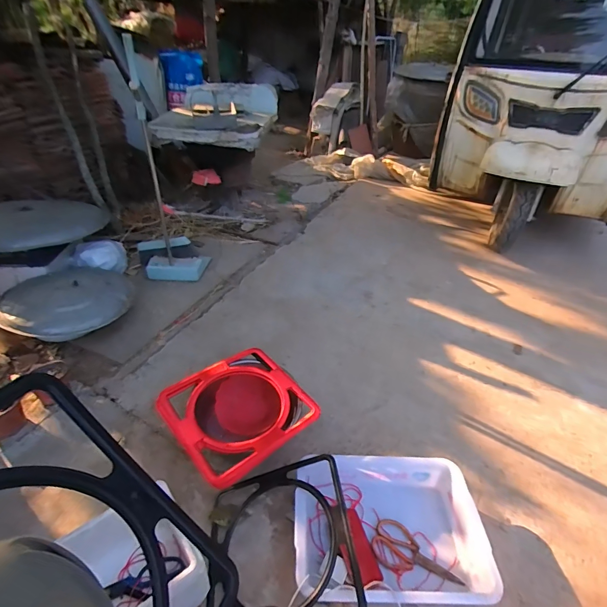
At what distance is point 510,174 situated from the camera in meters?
1.767

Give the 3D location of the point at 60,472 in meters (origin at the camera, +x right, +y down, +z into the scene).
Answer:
(-0.224, 0.156, 0.329)

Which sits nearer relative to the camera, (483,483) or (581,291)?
(483,483)

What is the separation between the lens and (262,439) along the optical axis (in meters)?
0.896

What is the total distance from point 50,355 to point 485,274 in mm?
2100

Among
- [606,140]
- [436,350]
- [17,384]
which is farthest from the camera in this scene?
[606,140]

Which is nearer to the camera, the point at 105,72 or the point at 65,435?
the point at 65,435

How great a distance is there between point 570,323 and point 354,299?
0.962 meters

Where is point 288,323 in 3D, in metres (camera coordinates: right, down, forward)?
(-0.065, 0.084, 1.530)

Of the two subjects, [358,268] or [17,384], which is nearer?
[17,384]

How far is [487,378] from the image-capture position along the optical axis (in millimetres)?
1300

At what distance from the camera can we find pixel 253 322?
151.0 cm

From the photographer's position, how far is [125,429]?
1090 millimetres

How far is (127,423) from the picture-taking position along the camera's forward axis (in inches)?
43.65

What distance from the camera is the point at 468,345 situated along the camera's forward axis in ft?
4.738

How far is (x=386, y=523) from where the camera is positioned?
884mm

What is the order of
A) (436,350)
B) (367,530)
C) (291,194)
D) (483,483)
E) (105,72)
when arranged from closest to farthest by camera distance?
(367,530), (483,483), (436,350), (105,72), (291,194)

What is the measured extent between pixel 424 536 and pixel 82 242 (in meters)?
1.875

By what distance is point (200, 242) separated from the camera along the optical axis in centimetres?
211.9

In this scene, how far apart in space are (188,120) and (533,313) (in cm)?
236.4

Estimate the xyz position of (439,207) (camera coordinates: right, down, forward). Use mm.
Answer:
(1016, -718, 2663)

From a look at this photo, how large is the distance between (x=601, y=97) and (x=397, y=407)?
166.9 cm

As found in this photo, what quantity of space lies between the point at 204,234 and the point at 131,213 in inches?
16.63
